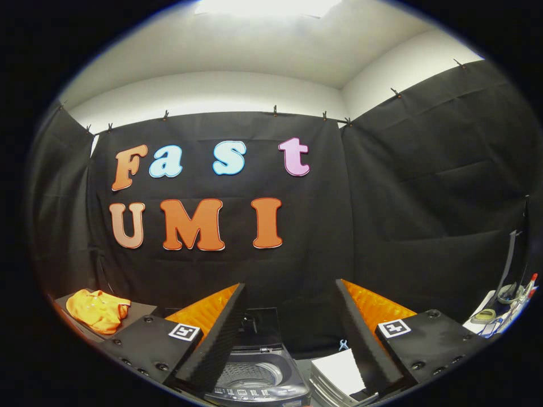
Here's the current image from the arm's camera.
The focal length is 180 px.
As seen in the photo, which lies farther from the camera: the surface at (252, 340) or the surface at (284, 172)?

The surface at (284, 172).

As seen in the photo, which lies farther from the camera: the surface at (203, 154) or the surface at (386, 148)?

The surface at (203, 154).

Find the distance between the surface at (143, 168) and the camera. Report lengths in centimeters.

97.5 cm.

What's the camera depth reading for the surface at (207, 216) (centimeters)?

99.9 cm.

